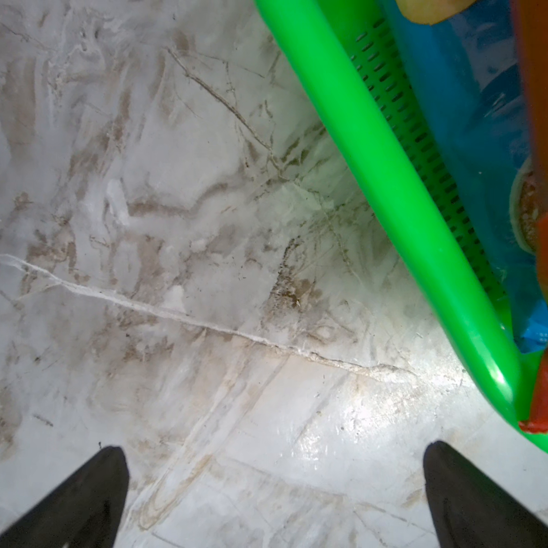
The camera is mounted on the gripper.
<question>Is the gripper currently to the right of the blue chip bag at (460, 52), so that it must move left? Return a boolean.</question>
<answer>False</answer>
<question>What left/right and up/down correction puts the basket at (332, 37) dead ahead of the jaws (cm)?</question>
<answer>1.8 centimetres to the right, then 10.9 centimetres up</answer>
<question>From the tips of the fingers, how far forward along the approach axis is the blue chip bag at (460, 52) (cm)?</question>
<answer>Approx. 8.1 centimetres</answer>
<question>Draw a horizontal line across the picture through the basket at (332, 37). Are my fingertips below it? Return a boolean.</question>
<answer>True</answer>
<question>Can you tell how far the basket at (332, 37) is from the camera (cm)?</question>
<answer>Approx. 9.6 centimetres</answer>
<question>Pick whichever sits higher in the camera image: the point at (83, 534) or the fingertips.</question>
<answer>The fingertips</answer>
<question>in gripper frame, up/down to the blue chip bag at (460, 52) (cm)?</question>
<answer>10.9 centimetres up</answer>
